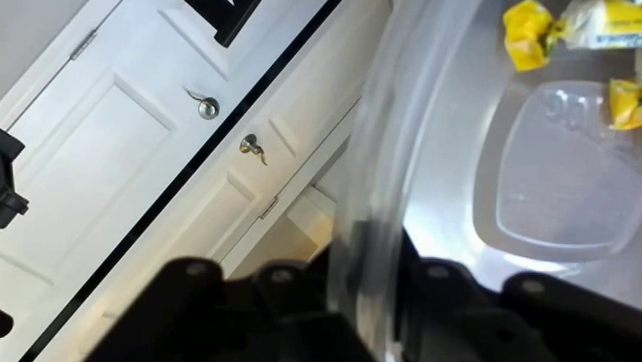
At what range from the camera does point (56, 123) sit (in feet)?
4.302

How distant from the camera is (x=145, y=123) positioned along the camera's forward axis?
1445 mm

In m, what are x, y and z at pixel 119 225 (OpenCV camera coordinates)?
(-0.555, 0.122, 1.533)

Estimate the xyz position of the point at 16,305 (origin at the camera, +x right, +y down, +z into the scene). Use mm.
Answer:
(-812, 333, 1461)

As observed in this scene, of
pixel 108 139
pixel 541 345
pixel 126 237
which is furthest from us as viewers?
pixel 126 237

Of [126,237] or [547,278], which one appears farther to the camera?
[126,237]

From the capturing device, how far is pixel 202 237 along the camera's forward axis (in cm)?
172.7

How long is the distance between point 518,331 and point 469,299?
0.020 metres

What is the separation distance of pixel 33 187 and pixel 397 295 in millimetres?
1403

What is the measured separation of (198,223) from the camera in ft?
5.545

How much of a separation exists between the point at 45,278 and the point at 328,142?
2.995 ft

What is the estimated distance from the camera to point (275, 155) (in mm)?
1721

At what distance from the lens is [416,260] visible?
14.1 cm

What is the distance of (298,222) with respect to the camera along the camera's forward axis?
193.3cm

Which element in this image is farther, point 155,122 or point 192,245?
point 192,245

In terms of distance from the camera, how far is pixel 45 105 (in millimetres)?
1281

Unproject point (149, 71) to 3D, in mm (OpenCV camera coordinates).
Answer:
(-421, -269, 1388)

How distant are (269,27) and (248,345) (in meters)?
1.463

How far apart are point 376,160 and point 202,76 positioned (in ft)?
4.600

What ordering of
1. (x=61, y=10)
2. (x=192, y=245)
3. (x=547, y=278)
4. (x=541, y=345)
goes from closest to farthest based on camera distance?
(x=541, y=345)
(x=547, y=278)
(x=61, y=10)
(x=192, y=245)

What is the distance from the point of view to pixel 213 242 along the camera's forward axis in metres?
1.764

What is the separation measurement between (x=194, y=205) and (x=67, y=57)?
55.8cm

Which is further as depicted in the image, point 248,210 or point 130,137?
point 248,210
